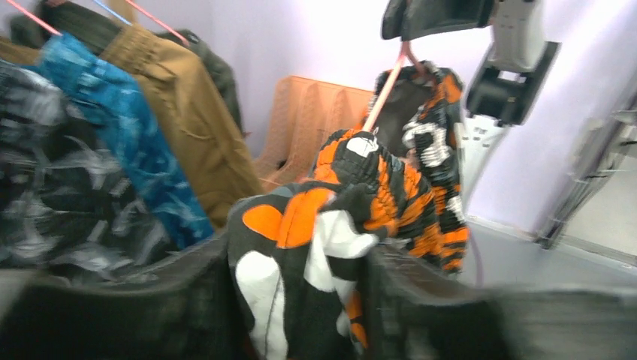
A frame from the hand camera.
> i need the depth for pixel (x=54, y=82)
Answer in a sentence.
The depth is 14.1in.
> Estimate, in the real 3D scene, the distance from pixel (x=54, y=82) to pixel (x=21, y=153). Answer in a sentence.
I'd say 3.4in.
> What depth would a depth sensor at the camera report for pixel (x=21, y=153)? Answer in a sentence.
That's 13.4in.
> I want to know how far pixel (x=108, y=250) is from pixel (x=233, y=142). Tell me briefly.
Around 8.7in, point to point.
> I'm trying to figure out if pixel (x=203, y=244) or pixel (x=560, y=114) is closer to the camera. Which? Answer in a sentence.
I'd say pixel (x=203, y=244).
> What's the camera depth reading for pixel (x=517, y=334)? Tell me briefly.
Around 2.0in.
